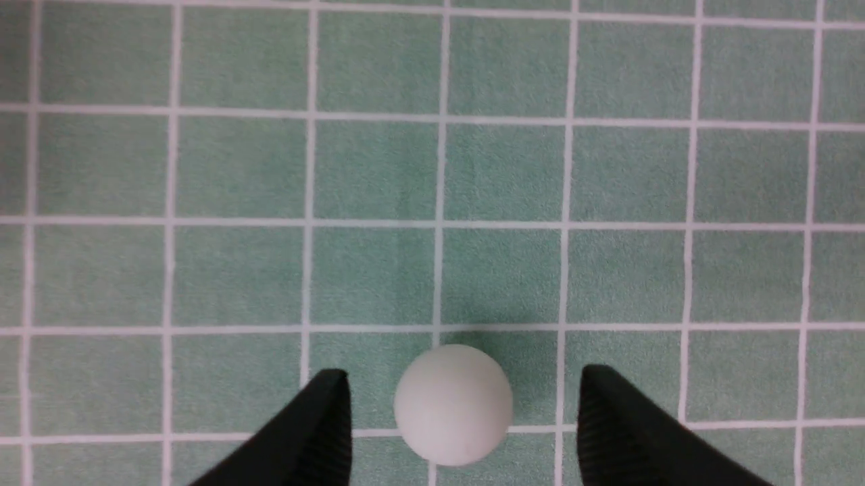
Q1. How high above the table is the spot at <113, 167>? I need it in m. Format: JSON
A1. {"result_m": 0.000}

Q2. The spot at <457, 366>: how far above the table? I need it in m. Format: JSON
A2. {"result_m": 0.026}

